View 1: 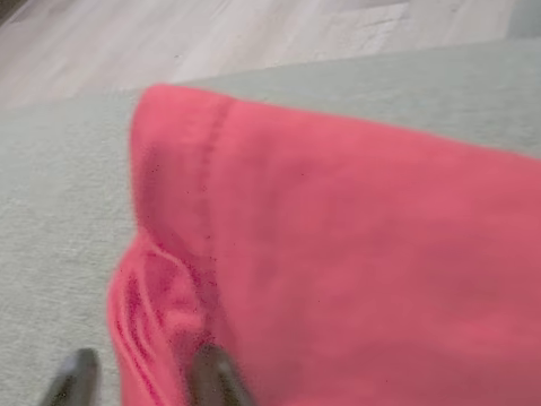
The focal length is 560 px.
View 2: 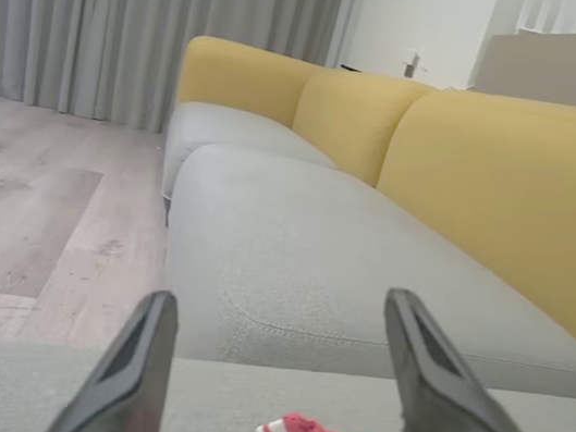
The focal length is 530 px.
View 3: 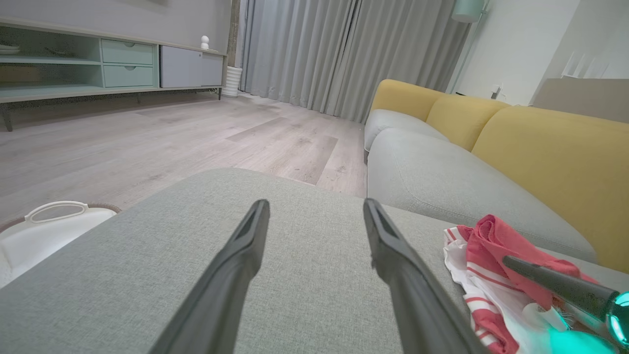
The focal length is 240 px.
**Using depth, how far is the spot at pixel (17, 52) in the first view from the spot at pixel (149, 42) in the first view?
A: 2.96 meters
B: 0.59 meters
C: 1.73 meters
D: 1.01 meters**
B

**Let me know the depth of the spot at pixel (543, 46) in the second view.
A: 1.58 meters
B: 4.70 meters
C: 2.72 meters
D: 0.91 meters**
A

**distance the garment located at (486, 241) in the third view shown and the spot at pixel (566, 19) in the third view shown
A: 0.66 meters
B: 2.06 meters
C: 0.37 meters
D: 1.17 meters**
B

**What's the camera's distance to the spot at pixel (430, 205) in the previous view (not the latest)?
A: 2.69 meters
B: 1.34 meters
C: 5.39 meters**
B

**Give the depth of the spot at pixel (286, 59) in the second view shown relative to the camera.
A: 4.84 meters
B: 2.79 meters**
B

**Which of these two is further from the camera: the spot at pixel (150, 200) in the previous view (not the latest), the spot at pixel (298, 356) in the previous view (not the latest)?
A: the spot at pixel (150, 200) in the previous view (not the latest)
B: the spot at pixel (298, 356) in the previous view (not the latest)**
A

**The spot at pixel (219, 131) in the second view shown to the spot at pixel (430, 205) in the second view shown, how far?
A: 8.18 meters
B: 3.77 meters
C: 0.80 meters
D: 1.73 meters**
C

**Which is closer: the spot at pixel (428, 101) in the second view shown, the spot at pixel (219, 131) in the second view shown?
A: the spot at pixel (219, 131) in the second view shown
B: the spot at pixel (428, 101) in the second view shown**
B

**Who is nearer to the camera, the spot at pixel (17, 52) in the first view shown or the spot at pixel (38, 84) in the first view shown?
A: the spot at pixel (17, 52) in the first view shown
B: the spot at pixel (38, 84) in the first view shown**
B

